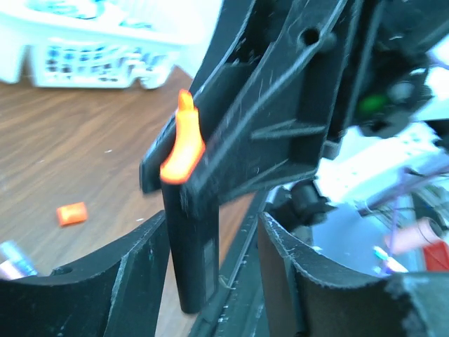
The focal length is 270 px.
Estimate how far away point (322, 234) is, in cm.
68.6
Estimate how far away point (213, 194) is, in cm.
9.4
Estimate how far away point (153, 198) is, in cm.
49.0
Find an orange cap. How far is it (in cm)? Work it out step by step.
Position in the image: (178, 166)
Edge pixels: (176, 184), (195, 108)
Span in pixels = √((195 - 176)² + (184 - 108)²) = 78 px
Actual span ≈ 2.7 cm
Distance from the camera = focal length · actual span / span in pixels = 270 · 2.7 / 78 = 9.3 cm
